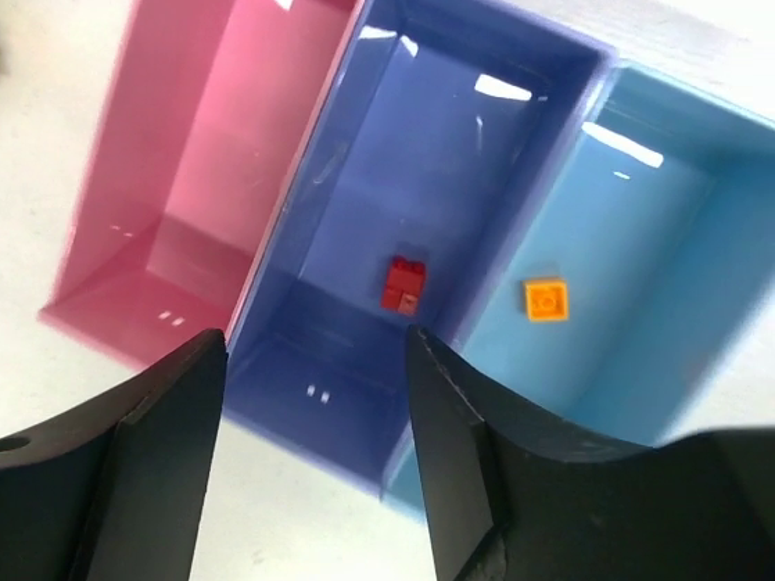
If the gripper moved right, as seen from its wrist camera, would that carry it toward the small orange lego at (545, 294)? yes
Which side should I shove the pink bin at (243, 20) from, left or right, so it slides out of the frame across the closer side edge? right
